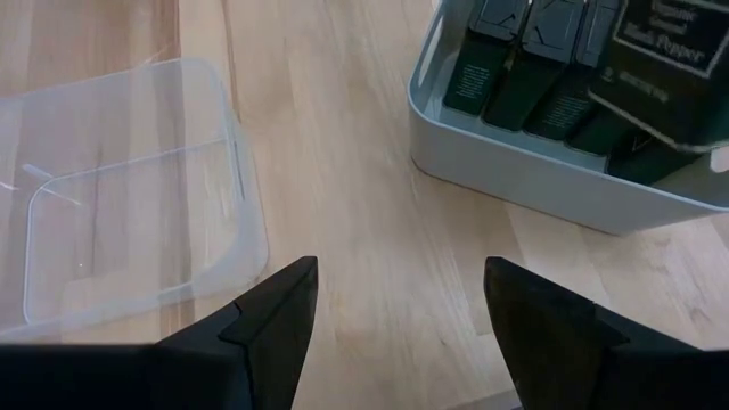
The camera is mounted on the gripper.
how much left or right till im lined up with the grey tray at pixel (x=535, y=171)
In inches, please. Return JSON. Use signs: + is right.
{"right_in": 3.5}
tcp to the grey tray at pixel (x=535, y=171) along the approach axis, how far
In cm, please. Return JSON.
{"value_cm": 11.4}
